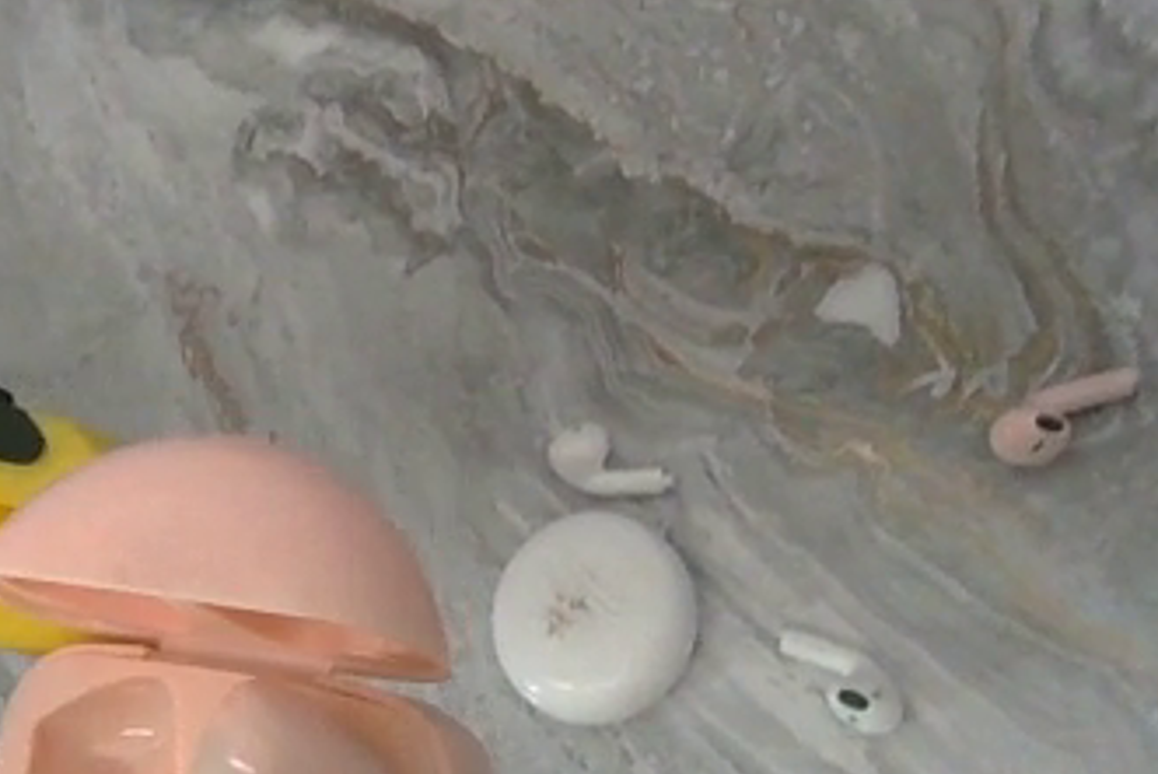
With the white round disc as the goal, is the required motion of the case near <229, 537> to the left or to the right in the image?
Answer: right
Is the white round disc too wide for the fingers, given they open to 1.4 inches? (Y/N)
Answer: Y
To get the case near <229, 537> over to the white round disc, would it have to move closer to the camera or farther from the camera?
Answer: farther
